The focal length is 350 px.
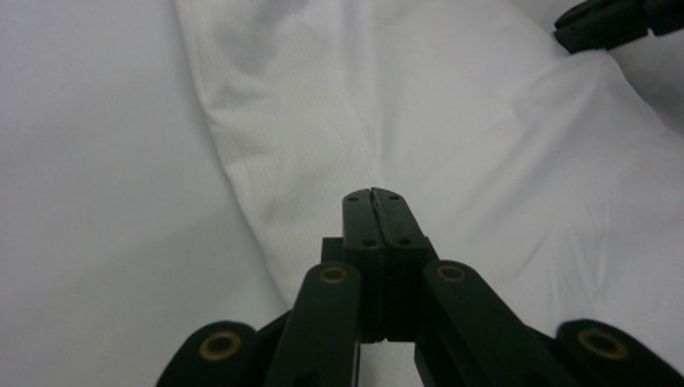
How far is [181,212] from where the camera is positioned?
5.58 inches

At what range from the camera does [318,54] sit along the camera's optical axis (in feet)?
0.599

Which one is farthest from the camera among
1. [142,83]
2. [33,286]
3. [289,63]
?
[289,63]

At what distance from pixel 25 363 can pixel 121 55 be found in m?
0.126

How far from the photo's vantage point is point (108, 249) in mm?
131

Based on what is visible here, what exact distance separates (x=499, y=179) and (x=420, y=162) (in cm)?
4.5

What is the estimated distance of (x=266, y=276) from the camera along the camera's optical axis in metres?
0.141

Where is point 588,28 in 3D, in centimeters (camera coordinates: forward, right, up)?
(20.0, 14.2, 9.6)

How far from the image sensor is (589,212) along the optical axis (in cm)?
18.9

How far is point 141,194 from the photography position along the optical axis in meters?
0.140

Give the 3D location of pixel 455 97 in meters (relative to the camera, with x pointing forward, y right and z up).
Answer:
(0.194, 0.063, 0.053)

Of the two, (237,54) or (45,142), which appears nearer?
(45,142)

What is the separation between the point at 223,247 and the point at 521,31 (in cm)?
22.2

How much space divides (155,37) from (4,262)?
111mm

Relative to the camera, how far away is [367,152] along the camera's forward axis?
170mm

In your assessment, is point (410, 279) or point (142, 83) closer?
point (410, 279)

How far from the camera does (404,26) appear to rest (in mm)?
202

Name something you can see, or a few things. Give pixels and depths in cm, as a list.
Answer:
- cloth [484, 121]: 19.3 cm
